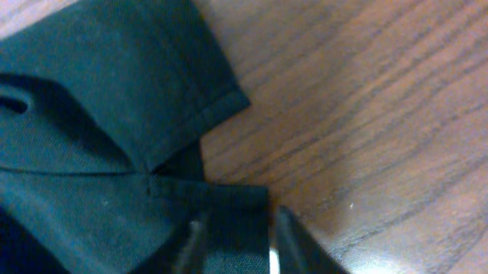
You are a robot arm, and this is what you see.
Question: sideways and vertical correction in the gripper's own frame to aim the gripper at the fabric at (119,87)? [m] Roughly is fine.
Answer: Left by 0.05 m / up by 0.05 m.

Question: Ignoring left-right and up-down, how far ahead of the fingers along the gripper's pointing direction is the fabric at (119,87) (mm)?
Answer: 25 mm.

